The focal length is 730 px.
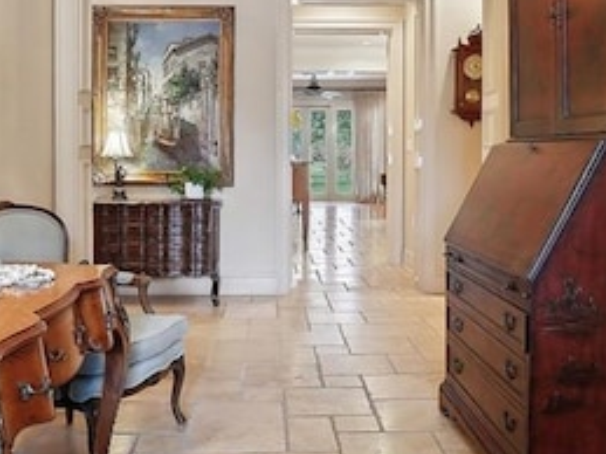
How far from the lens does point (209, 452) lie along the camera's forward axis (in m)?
2.85

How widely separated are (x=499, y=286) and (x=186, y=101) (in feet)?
12.1

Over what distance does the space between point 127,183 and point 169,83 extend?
857 mm

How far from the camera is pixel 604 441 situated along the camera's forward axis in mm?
2327

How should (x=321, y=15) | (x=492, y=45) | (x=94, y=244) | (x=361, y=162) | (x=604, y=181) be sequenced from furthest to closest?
1. (x=361, y=162)
2. (x=321, y=15)
3. (x=94, y=244)
4. (x=492, y=45)
5. (x=604, y=181)

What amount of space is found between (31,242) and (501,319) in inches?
74.1

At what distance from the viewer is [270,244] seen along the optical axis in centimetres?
574

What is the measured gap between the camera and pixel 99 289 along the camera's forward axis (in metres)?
2.22

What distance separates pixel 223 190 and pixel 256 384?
2328mm

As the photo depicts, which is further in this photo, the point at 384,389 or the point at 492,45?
the point at 492,45

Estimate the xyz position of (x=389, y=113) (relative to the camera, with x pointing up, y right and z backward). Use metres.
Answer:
(1.21, 0.91, -7.56)

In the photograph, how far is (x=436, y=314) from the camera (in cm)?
520

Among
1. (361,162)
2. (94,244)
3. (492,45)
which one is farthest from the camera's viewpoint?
(361,162)

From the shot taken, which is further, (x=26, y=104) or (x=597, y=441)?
(x=26, y=104)

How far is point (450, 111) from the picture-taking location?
5848 mm

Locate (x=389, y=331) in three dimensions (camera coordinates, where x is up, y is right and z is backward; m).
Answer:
(-0.64, 0.55, -4.71)

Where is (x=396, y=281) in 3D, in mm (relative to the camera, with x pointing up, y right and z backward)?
(-455, 808, -6394)

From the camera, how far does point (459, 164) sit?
5.94m

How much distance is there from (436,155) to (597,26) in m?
3.55

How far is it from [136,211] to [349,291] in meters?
1.83

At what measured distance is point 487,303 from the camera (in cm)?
265

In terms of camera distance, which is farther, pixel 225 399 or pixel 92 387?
pixel 225 399

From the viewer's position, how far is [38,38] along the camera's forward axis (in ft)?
12.0
